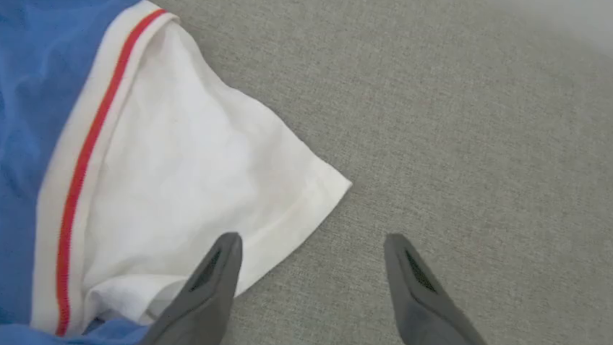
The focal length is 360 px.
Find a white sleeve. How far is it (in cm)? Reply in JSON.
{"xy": [210, 172], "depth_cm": 17.1}
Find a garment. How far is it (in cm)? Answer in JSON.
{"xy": [66, 156], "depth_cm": 15.7}
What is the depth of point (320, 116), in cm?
20.0
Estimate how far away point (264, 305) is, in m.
0.17
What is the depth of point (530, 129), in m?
0.23
